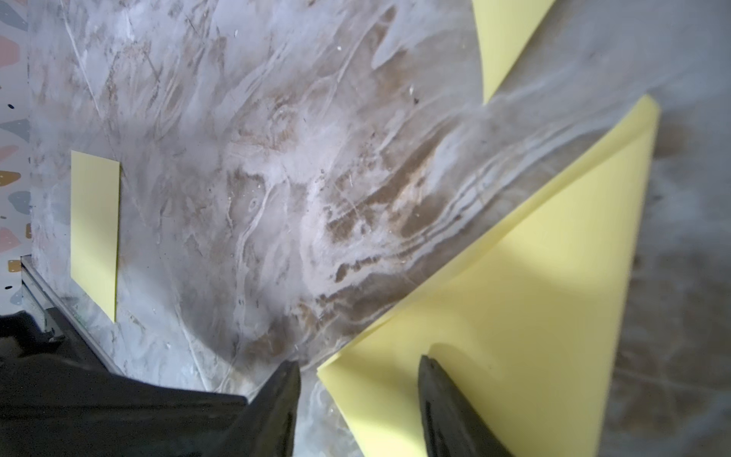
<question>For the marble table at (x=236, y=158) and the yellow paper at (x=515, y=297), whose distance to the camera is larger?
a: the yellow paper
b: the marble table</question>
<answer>b</answer>
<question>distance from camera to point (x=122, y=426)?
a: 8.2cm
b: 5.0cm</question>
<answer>a</answer>
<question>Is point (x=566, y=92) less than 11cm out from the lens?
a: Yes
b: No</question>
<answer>a</answer>
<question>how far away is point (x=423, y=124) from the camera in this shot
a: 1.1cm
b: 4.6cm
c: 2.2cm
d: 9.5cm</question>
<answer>d</answer>
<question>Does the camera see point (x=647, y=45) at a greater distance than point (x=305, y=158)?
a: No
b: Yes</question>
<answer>a</answer>
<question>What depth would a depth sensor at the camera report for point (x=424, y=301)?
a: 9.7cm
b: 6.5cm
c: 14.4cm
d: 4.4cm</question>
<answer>a</answer>
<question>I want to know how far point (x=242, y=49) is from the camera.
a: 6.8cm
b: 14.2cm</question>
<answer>b</answer>
